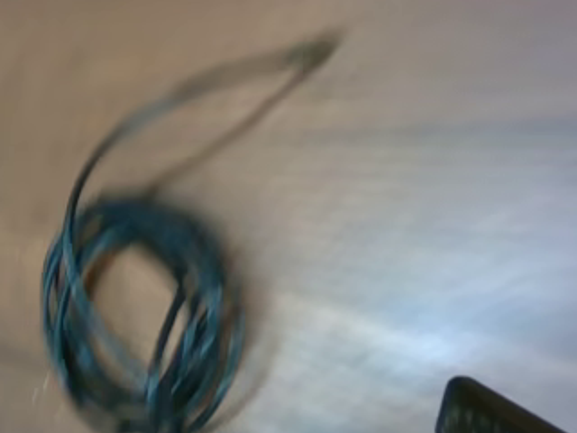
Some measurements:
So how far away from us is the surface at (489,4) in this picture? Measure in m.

Roughly 0.304 meters.

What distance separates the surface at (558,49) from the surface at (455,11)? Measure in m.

Roughly 0.050 meters.

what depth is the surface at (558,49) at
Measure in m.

Roughly 0.291 meters.

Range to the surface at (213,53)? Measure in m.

Roughly 0.339 meters.

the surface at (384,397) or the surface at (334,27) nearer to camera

The surface at (384,397).

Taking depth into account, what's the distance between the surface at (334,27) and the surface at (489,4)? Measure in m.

Roughly 0.075 meters.

